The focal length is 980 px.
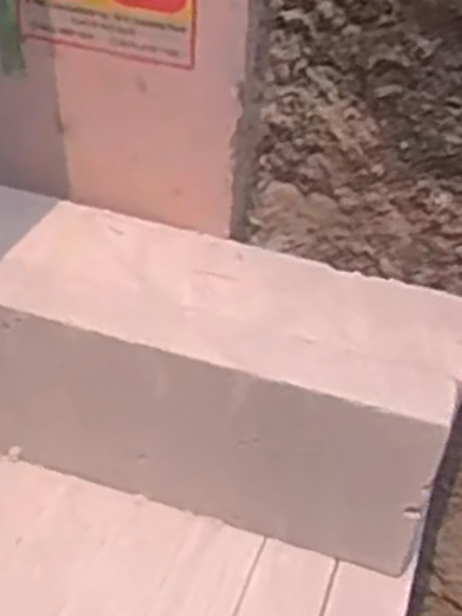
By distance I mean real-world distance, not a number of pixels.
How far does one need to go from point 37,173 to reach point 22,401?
0.28 metres

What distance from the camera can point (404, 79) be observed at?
0.97m

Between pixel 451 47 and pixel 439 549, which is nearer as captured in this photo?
pixel 451 47

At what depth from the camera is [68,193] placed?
3.673ft

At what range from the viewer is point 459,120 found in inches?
38.22

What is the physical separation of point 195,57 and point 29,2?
0.19m

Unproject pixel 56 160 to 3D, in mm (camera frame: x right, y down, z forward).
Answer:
(-198, -167, 1107)

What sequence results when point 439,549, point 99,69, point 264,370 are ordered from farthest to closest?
point 439,549 > point 99,69 > point 264,370

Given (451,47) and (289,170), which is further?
(289,170)

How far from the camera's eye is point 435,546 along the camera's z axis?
127.4 centimetres

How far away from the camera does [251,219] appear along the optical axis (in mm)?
1117

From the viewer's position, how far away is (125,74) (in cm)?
101.9

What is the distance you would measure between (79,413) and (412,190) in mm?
407

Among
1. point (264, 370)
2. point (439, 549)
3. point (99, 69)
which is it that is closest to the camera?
point (264, 370)

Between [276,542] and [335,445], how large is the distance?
0.14 meters

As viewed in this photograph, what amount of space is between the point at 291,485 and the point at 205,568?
0.12 metres

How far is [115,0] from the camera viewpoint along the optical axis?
3.203 ft

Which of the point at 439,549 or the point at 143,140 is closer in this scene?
the point at 143,140

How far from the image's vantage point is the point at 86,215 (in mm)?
1094

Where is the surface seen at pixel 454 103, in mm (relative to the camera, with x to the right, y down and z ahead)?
(211, -194, 966)

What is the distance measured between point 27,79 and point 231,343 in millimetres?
383

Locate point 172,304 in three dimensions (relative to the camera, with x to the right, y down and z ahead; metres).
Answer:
(-0.059, -0.003, 0.978)

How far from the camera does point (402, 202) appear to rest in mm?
1035
